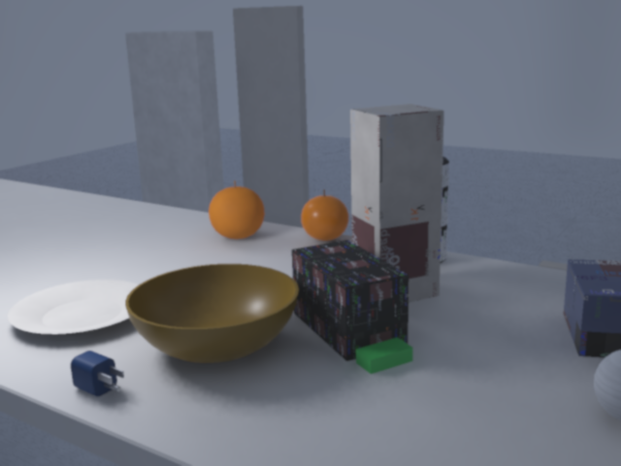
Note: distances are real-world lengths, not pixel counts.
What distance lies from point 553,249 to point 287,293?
260.0 centimetres

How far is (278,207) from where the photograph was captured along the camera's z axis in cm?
343.4

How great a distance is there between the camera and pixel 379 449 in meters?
0.518

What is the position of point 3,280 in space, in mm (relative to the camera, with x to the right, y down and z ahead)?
(-389, 60, 887)

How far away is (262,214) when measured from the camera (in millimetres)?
1007

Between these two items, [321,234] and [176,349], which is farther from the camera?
[321,234]

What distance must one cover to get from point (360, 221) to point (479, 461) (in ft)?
1.099

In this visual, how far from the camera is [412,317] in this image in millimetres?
740

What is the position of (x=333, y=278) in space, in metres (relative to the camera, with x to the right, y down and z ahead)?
(0.021, 0.042, 0.651)

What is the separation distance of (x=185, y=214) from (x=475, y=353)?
0.635 metres

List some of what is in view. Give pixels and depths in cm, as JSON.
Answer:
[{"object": "box", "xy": [349, 296], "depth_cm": 63.3}, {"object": "bowl", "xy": [212, 307], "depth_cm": 74.3}]

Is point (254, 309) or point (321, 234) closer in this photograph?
point (254, 309)

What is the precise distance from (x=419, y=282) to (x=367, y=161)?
0.149m

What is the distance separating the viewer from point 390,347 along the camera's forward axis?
646 mm

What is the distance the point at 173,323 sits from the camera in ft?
2.344

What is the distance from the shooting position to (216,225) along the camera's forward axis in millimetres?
995

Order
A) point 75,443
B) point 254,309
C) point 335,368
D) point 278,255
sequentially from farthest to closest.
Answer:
1. point 278,255
2. point 254,309
3. point 335,368
4. point 75,443

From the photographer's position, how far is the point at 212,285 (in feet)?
2.463
